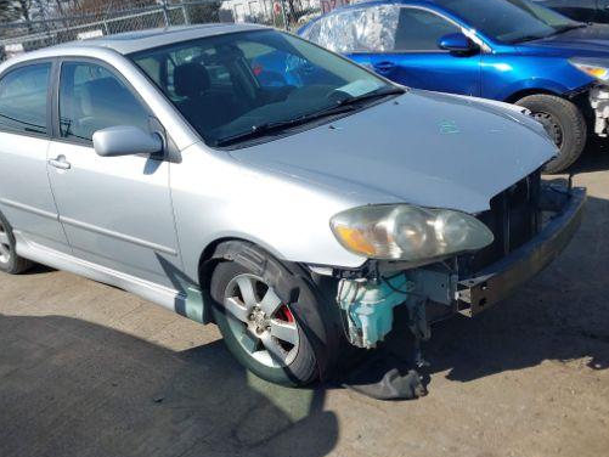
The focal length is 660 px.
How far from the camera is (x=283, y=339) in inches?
122

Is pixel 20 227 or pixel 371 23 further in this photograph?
pixel 371 23

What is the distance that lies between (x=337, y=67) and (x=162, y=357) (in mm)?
2063

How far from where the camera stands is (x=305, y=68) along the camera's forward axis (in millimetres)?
4031

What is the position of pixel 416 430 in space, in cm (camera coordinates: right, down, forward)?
(48, 87, 284)

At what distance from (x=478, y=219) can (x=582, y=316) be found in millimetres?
1162

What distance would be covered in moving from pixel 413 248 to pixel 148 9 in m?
9.93

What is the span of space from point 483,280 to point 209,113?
5.29 feet

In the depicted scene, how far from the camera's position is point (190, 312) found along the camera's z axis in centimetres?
344

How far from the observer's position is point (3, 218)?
4.75m

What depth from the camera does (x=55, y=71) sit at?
13.3ft

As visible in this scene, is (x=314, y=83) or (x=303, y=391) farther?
(x=314, y=83)

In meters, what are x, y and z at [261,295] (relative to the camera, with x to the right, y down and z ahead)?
(-0.20, 0.32, 3.15)

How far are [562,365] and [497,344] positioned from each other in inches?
13.3

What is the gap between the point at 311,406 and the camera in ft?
10.1

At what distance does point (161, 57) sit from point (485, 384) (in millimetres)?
2422

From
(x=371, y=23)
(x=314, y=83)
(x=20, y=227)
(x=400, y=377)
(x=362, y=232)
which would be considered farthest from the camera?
(x=371, y=23)

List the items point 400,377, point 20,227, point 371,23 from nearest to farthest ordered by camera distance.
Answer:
point 400,377, point 20,227, point 371,23

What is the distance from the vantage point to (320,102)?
3.66m

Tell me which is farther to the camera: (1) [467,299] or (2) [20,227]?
(2) [20,227]

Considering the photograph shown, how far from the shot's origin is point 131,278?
381cm

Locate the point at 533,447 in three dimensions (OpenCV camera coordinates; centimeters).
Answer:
(91, 88, 266)

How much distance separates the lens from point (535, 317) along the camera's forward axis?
3611mm
